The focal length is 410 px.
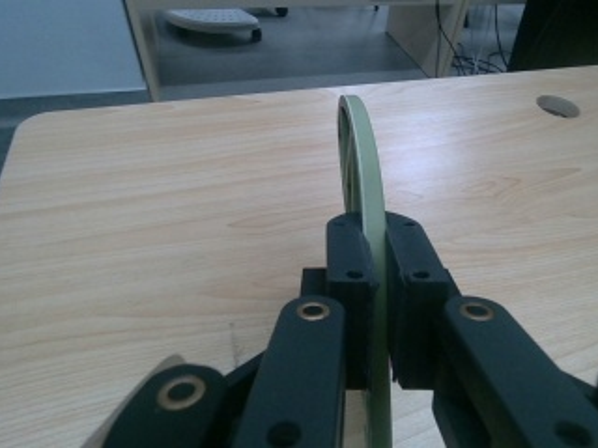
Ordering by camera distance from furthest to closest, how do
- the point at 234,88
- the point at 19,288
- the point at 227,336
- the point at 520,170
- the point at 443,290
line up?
the point at 234,88
the point at 520,170
the point at 19,288
the point at 227,336
the point at 443,290

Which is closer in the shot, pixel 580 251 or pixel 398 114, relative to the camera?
pixel 580 251

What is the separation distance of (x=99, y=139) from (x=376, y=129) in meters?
0.25

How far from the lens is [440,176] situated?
1.136 feet

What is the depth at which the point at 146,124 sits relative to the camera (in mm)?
382

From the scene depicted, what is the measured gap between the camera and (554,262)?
0.28 m

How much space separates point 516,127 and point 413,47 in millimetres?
1573

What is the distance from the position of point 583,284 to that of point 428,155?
0.17 meters

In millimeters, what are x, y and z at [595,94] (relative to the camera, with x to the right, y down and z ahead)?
(363, -160, 468)

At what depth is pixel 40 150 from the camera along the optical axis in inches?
13.83

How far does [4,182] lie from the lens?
0.32 metres

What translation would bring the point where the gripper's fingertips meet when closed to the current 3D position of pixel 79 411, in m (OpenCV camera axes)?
(-0.127, 0.086, 0.097)

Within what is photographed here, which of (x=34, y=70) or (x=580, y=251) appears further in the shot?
(x=34, y=70)

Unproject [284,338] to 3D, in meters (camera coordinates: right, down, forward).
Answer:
(-0.002, 0.019, 0.066)

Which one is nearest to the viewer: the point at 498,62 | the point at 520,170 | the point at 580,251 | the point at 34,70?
the point at 580,251

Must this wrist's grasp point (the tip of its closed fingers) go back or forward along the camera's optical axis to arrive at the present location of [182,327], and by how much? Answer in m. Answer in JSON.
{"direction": "forward", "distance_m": 0.130}

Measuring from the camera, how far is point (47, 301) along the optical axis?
253 mm

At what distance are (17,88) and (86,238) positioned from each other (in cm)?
138.7

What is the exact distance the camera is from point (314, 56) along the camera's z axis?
177.4cm

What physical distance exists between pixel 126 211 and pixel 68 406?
13.8cm

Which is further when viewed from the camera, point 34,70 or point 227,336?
point 34,70

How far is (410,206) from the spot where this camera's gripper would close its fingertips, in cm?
21.9

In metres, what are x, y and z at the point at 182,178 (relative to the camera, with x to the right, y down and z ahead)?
(-0.093, -0.037, 0.333)

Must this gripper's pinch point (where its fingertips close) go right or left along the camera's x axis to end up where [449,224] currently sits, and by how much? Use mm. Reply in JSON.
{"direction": "right", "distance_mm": 98}

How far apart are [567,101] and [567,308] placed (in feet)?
1.02

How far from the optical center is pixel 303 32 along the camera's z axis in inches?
76.74

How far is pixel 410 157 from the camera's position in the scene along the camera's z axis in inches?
14.28
